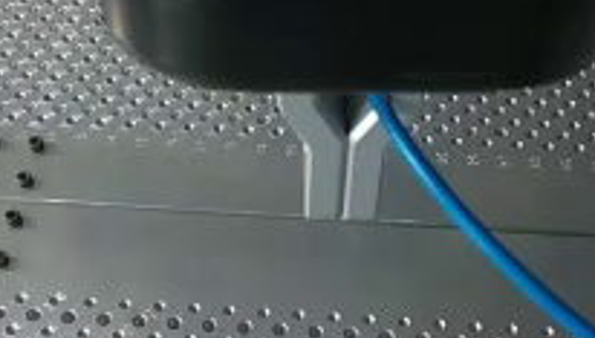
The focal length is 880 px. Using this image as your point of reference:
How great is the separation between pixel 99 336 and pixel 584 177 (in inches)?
12.57

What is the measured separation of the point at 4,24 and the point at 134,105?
0.435 ft

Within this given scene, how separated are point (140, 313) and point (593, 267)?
0.27 metres

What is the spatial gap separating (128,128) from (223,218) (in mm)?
100

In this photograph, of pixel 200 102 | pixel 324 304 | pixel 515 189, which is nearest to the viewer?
pixel 324 304

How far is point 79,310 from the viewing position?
0.49 metres

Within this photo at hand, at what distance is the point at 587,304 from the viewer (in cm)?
51.1

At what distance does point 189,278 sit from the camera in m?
0.51

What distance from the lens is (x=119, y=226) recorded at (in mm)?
533

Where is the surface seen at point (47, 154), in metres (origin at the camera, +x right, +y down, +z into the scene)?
(-0.163, -0.009, 0.567)

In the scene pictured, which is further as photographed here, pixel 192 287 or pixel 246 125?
pixel 246 125

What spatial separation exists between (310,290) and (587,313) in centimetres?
15.9

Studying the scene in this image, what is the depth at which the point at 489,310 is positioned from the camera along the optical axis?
1.660ft

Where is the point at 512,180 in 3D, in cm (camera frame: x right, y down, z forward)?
(13.8, 0.7, 56.7)

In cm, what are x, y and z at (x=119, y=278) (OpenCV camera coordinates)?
(-10.4, 6.4, 51.0)

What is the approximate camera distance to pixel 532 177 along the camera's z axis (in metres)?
0.57

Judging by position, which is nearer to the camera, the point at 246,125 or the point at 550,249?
the point at 550,249

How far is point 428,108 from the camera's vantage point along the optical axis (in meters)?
0.61

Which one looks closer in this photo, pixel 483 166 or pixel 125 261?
pixel 125 261

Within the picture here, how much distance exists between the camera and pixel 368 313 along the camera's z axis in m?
0.50

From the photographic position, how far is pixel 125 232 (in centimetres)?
53.1

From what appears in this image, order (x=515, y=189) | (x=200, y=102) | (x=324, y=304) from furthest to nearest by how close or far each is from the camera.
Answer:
(x=200, y=102)
(x=515, y=189)
(x=324, y=304)

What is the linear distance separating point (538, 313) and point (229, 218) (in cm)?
19.0
